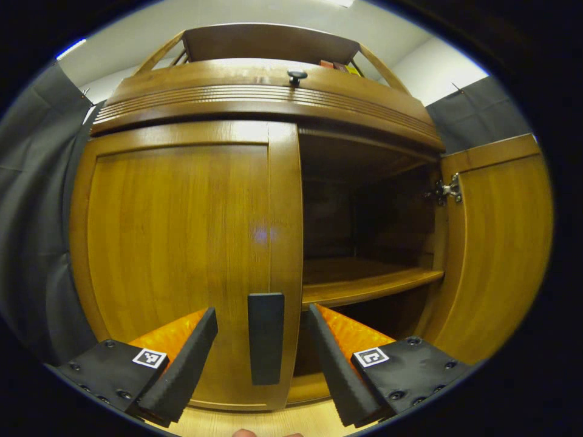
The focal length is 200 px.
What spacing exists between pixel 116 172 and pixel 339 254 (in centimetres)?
58.4

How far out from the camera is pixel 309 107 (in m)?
0.20

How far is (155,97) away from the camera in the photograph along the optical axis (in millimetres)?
153

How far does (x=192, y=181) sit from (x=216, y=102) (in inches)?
4.45

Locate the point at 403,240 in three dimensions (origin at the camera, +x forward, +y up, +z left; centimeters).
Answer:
(37.1, -5.1, -24.7)

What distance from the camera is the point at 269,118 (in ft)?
0.65

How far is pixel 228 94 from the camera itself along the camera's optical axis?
177 mm

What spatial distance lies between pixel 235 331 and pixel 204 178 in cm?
18.3

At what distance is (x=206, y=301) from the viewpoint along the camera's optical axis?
16.0cm

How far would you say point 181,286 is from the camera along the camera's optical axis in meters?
0.15

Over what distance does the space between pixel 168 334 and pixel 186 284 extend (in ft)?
0.26

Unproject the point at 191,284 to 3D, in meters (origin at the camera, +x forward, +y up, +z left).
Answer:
(0.157, -0.073, 0.093)

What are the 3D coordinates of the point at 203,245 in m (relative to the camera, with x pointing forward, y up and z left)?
(0.163, -0.028, 0.080)

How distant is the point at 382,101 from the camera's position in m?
0.23

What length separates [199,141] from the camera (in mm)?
168

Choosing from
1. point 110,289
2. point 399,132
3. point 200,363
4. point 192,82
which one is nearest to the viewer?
point 200,363

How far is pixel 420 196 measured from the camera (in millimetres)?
323

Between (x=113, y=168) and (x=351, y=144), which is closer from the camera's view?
(x=113, y=168)

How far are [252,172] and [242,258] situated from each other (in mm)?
94

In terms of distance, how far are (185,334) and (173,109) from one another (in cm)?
24.9

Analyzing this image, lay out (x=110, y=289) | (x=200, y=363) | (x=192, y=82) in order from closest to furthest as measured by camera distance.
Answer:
(x=200, y=363), (x=110, y=289), (x=192, y=82)

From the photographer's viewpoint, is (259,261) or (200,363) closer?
(200,363)

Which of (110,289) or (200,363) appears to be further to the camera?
(110,289)
